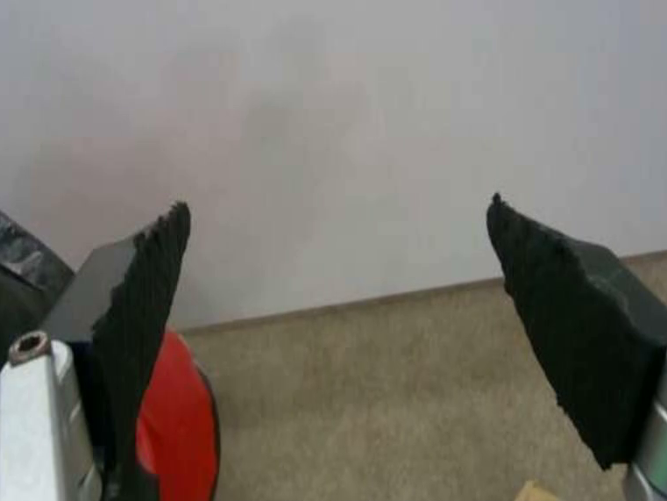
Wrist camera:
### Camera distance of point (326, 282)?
25.0 inches

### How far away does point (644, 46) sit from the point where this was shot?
20.7 inches

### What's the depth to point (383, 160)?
21.5 inches

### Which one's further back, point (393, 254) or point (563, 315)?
point (393, 254)

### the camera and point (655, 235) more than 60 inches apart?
no

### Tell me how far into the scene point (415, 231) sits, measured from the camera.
24.1 inches

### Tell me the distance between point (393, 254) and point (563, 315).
20.7 inches

